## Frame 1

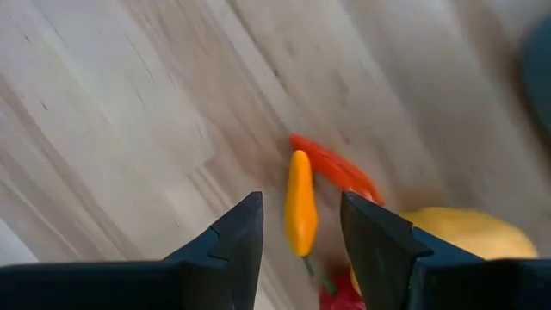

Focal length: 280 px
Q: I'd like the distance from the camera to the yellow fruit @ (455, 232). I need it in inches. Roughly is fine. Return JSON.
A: {"estimate_in": 4}
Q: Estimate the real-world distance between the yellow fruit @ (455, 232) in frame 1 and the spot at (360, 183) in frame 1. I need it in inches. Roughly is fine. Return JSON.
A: {"estimate_in": 2}
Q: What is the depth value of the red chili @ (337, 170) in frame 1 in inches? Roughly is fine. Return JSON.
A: {"estimate_in": 5}
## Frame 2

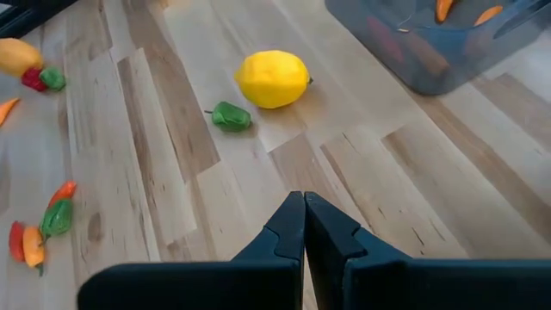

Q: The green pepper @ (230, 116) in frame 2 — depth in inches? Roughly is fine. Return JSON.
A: {"estimate_in": 10}
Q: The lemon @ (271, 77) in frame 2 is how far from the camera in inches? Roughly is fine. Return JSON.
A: {"estimate_in": 9}
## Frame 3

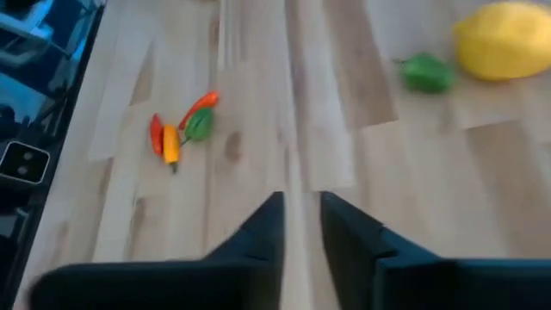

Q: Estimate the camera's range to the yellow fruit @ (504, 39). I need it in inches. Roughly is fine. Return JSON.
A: {"estimate_in": 7}
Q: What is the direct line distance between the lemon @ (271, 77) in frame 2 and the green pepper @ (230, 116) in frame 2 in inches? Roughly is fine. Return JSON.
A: {"estimate_in": 2}
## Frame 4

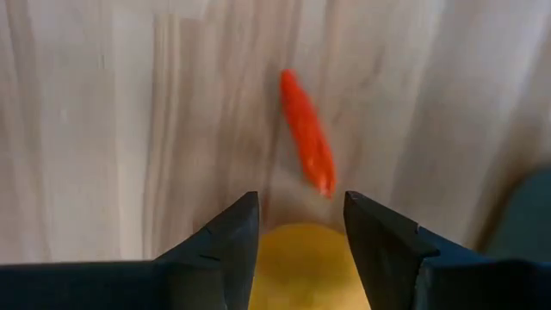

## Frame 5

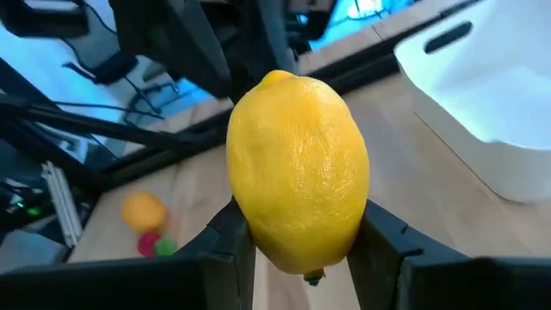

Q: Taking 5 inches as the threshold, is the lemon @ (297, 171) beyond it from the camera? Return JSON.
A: {"estimate": false}
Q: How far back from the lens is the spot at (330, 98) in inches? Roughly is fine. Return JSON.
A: {"estimate_in": 3}
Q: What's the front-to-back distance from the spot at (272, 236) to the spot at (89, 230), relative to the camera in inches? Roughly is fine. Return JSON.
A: {"estimate_in": 16}
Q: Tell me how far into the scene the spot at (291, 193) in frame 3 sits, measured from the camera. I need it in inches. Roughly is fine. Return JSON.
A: {"estimate_in": 9}
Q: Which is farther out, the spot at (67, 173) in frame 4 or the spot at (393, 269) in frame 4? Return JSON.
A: {"estimate": "spot at (67, 173) in frame 4"}
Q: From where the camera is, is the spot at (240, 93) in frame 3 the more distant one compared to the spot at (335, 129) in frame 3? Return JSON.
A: {"estimate": true}
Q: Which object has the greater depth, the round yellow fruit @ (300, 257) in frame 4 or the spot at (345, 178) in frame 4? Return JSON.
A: {"estimate": "spot at (345, 178) in frame 4"}
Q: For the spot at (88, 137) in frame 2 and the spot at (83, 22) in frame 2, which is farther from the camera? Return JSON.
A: {"estimate": "spot at (83, 22) in frame 2"}
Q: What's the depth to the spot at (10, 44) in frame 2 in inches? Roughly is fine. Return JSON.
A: {"estimate_in": 16}
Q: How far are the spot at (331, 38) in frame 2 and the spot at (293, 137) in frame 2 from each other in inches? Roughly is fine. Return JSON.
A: {"estimate_in": 5}
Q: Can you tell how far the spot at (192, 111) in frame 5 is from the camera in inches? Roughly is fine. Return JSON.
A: {"estimate_in": 25}
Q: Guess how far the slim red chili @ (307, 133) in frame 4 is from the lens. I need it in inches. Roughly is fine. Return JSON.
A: {"estimate_in": 5}
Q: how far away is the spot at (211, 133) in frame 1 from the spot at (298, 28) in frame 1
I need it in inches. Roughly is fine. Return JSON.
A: {"estimate_in": 3}
